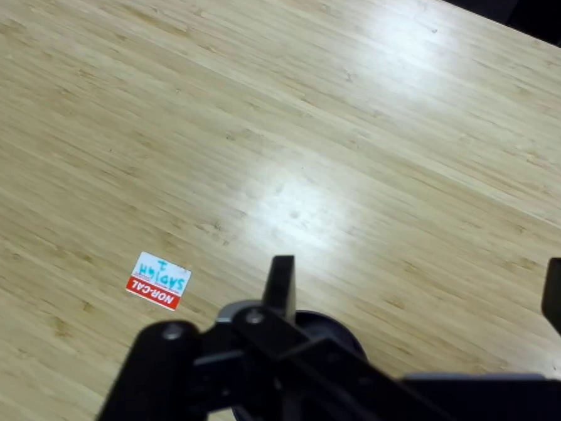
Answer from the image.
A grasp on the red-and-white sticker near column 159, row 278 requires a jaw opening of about 5.0 cm.
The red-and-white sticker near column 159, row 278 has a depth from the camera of 41.2 cm.
